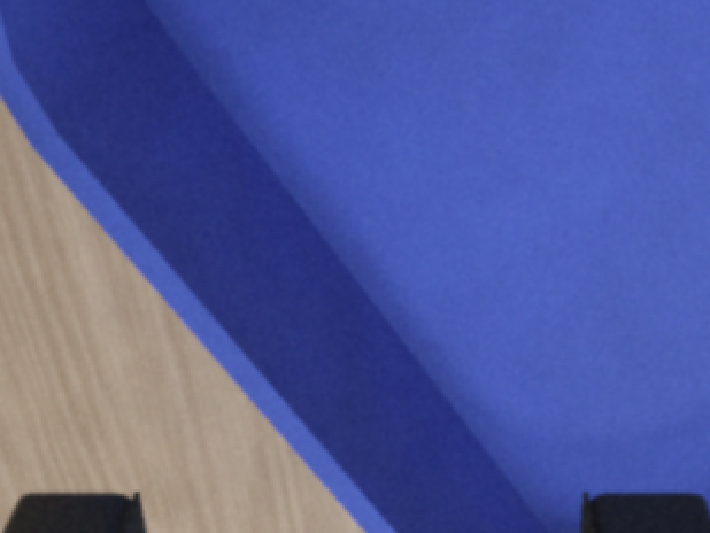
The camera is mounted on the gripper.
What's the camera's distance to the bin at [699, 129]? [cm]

approx. 21.5 cm

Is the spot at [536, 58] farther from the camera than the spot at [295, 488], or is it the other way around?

the spot at [295, 488]

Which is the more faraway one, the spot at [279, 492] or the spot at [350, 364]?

the spot at [279, 492]

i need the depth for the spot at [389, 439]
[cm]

approx. 20.2 cm

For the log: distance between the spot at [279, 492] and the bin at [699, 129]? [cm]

approx. 12.9 cm

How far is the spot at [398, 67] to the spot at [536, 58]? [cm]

approx. 2.7 cm

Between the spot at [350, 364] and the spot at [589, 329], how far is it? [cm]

approx. 6.2 cm

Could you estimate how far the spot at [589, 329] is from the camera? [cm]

approx. 23.8 cm

